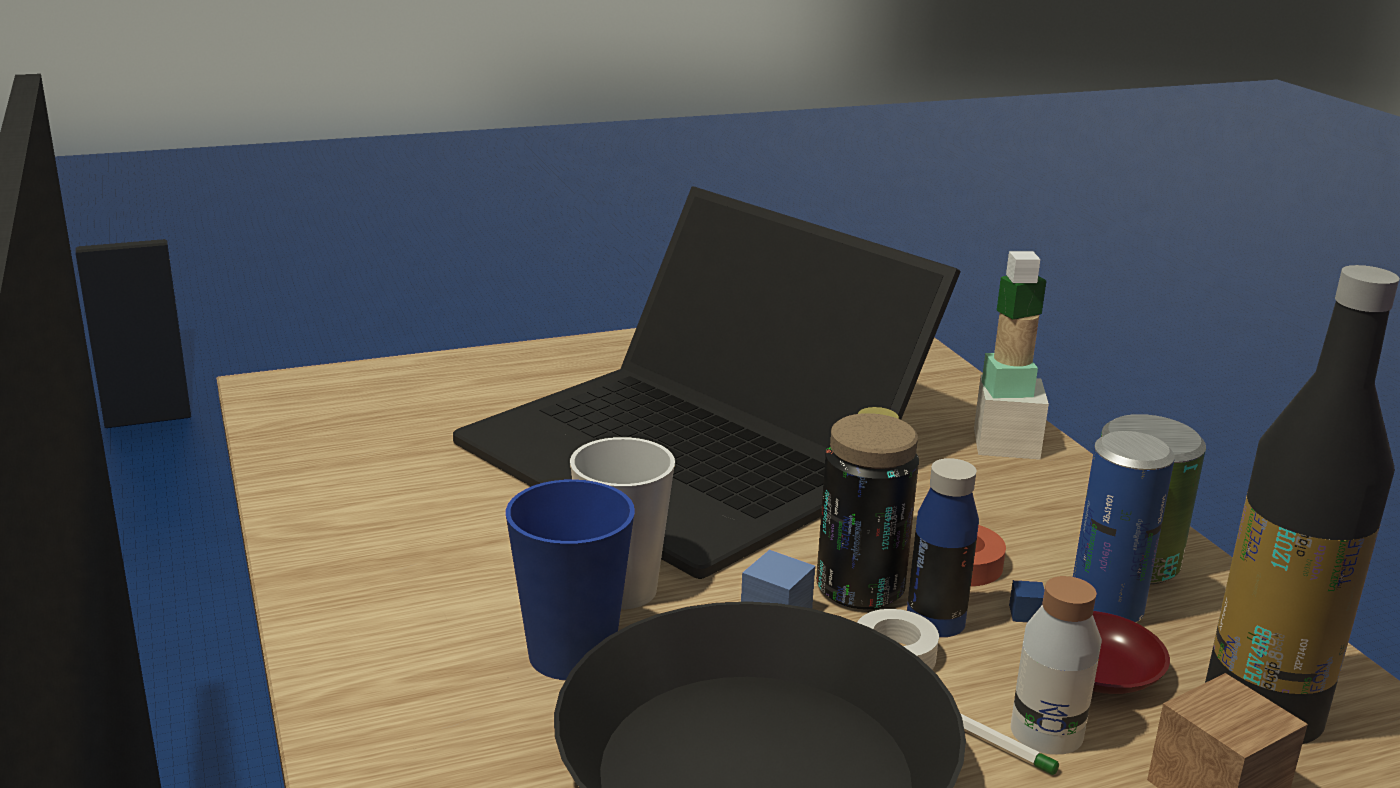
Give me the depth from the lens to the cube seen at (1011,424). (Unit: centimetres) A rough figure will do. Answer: 121 centimetres
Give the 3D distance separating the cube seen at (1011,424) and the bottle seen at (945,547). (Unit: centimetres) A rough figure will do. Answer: 30 centimetres
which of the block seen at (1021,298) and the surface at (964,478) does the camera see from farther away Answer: the block seen at (1021,298)
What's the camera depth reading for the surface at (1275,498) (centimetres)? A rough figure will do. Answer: 82 centimetres
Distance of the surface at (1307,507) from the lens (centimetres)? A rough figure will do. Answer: 81 centimetres
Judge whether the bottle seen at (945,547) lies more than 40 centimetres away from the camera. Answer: yes
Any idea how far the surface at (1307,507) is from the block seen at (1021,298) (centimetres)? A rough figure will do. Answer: 40 centimetres
